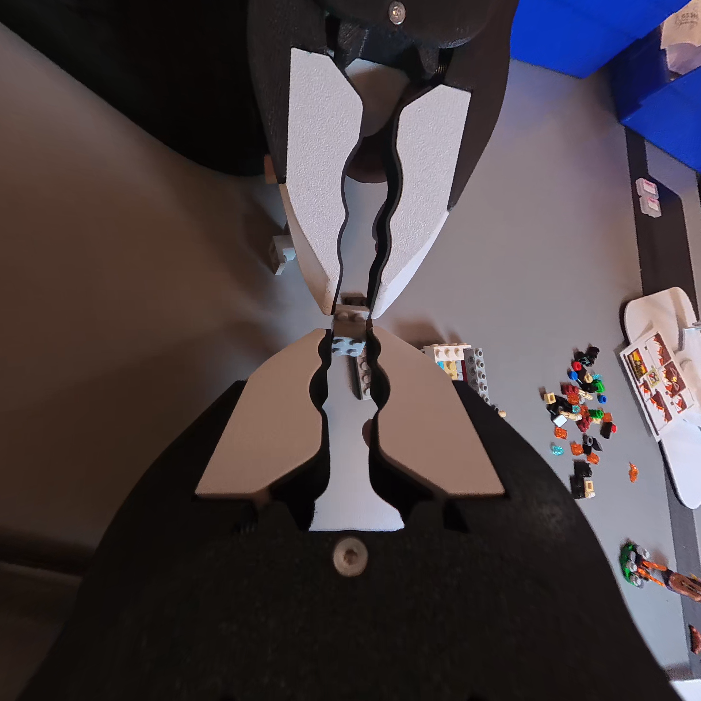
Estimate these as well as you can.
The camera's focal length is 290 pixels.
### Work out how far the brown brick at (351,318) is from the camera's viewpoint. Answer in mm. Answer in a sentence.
Measured from the camera, the brown brick at (351,318) is 136 mm away.

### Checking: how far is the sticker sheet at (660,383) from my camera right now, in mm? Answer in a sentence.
The sticker sheet at (660,383) lies at roughly 311 mm from the camera.

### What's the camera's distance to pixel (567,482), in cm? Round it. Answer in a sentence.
Along the camera's viewing axis, pixel (567,482) is 24 cm out.

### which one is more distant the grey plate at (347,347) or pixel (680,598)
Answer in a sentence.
Checking the grey plate at (347,347) against pixel (680,598), the farther from the camera turns out to be pixel (680,598).

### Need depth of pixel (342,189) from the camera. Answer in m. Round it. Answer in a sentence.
The distance between the lens and pixel (342,189) is 0.11 m.

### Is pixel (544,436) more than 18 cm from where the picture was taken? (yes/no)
yes

